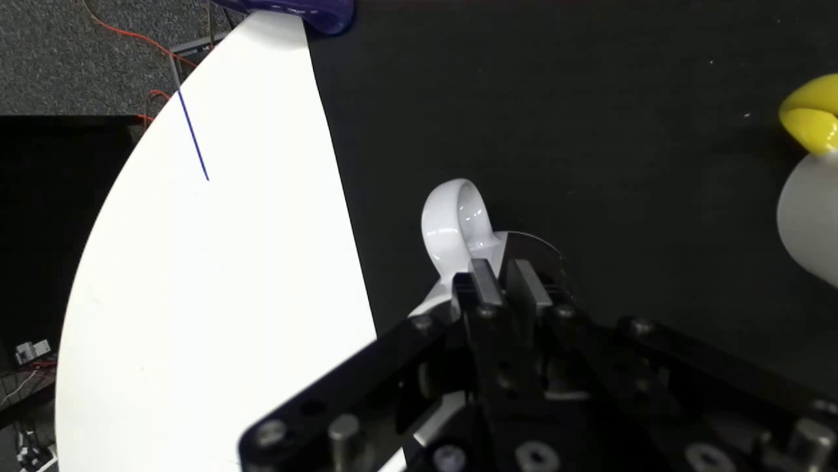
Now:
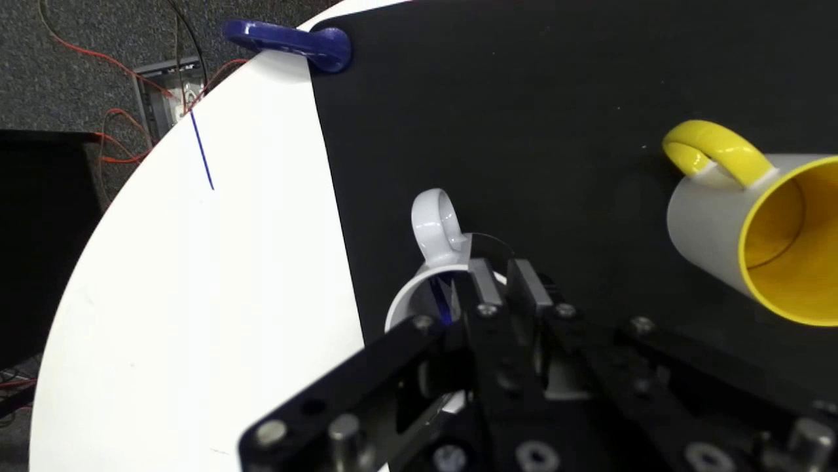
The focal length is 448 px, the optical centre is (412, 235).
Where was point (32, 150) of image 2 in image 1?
[78, 135]
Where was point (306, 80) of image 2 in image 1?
[303, 45]
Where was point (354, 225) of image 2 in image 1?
[366, 220]
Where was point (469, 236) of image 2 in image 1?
[503, 236]
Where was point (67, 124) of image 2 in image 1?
[112, 107]
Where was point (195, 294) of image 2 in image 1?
[198, 295]
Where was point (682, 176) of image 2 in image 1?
[804, 154]
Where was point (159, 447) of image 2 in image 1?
[174, 453]
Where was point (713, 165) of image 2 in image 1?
out of view
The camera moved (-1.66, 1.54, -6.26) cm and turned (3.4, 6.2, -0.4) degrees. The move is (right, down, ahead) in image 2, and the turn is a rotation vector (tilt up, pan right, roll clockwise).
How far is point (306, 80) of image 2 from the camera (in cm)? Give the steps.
In image 1: (303, 45)
Lens distortion: small
Without the rotation = (303, 45) rotated by (-3.4, -6.2, 0.4) degrees = (255, 69)
Shift in x = 255 - 306 = -51 px
Pixels from centre = 255 - 412 = -157 px
Depth = (focal length * move right - pixels from centre * move ahead) / shift = (448 * (-1.66) - (-157) * (-6.26)) / (-51) = (-743.68 - 982.82) / (-51) = -1726.5 / (-51) = 33.9 cm
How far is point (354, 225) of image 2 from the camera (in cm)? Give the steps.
In image 1: (366, 220)
Lens distortion: small
Without the rotation = (366, 220) rotated by (-3.4, -6.2, 0.4) degrees = (316, 246)
Shift in x = 316 - 354 = -38 px
Pixels from centre = 316 - 412 = -96 px
Depth = (focal length * move right - pixels from centre * move ahead) / shift = (448 * (-1.66) - (-96) * (-6.26)) / (-38) = (-743.68 - 600.96) / (-38) = -1344.64 / (-38) = 35.4 cm
